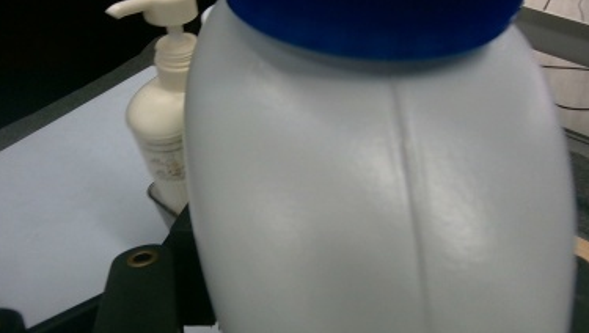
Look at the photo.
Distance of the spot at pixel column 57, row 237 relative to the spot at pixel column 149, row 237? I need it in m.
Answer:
Roughly 0.10 m
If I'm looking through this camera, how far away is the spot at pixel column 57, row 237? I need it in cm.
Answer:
Roughly 37 cm
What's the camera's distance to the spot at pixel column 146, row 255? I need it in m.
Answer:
Roughly 0.08 m
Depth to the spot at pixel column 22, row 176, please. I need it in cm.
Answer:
Roughly 42 cm
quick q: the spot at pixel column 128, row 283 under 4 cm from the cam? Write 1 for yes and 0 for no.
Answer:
0
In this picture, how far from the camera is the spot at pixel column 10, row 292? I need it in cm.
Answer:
Roughly 33 cm
